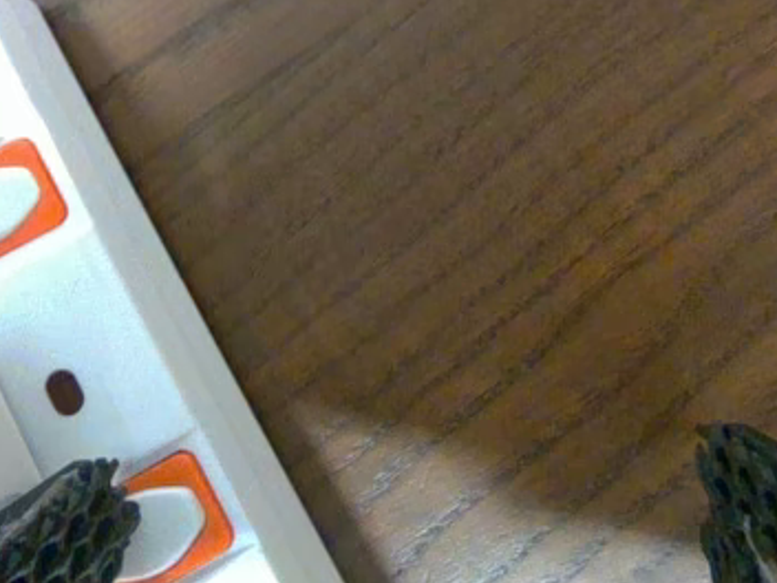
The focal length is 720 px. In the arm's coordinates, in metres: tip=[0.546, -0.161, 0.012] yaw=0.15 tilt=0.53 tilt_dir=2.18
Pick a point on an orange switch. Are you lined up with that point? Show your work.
Orange switch: at (173, 480)
Spot straight below the gripper: (415, 471)
Offset right in the picture ~ -0.031 m
Offset up in the picture ~ 0.002 m
Picture right, in the arm's axes = (cos(yaw), sin(yaw)) = (cos(0.15), sin(0.15)) = (0.989, 0.149)
Picture up, in the arm's axes = (-sin(yaw), cos(yaw)) = (-0.149, 0.989)
Move = offset right * picture right + offset up * picture up = -0.031 * (0.989, 0.149) + 0.002 * (-0.149, 0.989) = (-0.031, -0.003) m
Goal = tip + move = (0.546, -0.161) + (-0.031, -0.003) = (0.515, -0.164) m
Distance to move = sqrt((-0.031)**2 + (-0.003)**2) = 0.031 m
Lined up (within 0.02 m)? 0.031 >= 0.02, so no
